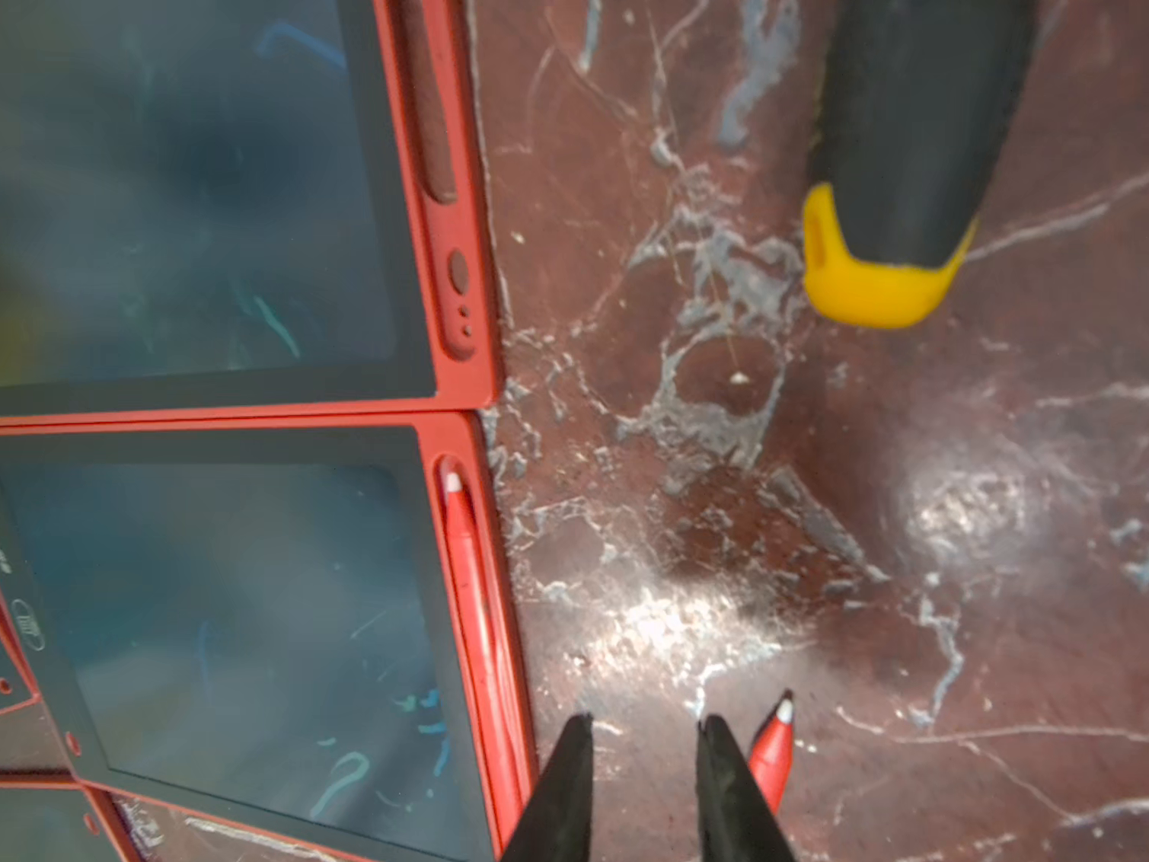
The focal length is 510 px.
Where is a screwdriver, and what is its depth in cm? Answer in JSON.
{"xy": [925, 62], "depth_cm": 6.4}
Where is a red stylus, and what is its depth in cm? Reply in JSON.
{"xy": [773, 747], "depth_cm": 12.0}
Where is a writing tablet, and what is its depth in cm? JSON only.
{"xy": [220, 566], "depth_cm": 15.9}
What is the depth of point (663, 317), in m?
0.105
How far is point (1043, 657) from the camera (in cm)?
10.1
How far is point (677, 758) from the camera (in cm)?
13.2
